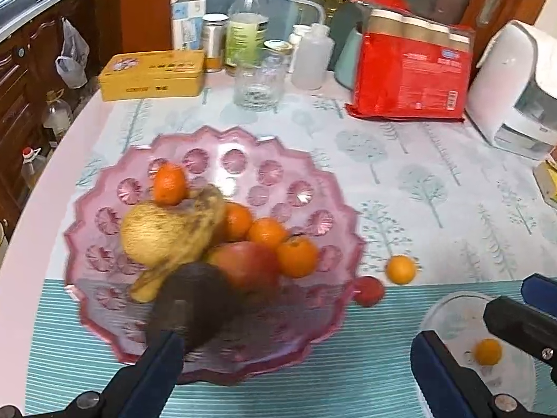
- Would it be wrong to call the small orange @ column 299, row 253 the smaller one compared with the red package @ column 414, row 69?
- no
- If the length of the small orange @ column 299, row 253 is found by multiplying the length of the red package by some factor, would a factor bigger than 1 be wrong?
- yes
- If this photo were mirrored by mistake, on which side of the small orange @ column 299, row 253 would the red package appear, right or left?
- left
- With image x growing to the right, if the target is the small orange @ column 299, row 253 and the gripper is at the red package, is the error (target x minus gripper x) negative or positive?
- negative
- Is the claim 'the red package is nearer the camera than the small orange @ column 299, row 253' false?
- yes
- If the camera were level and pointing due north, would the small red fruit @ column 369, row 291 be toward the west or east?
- east
